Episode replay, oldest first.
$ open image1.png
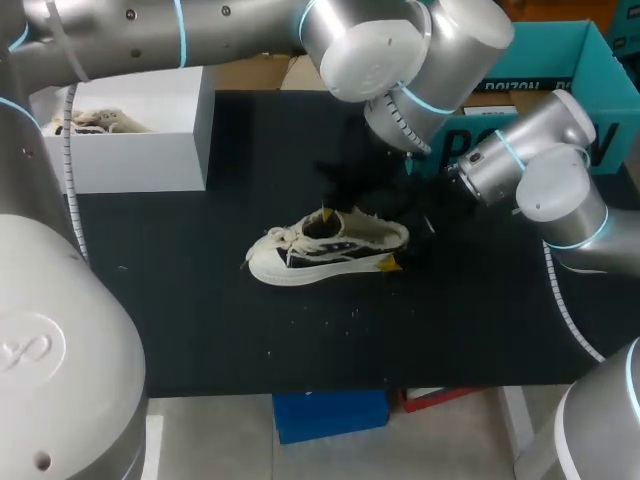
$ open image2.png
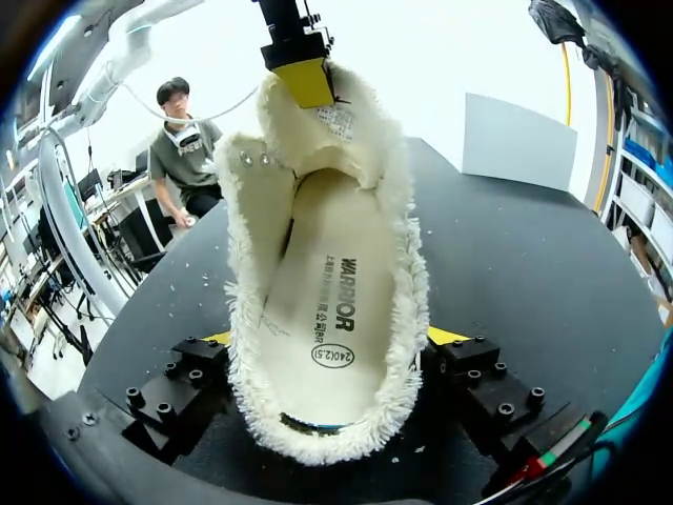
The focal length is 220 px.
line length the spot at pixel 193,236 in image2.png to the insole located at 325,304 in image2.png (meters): 0.22
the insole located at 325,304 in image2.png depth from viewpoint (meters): 0.10
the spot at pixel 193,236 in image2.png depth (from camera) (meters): 0.23
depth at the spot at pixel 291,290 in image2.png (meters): 0.11
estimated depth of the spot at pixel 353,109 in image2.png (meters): 0.10
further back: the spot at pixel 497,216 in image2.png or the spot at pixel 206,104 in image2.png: spot at pixel 206,104 in image2.png
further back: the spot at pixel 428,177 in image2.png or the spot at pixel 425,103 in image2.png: spot at pixel 425,103 in image2.png
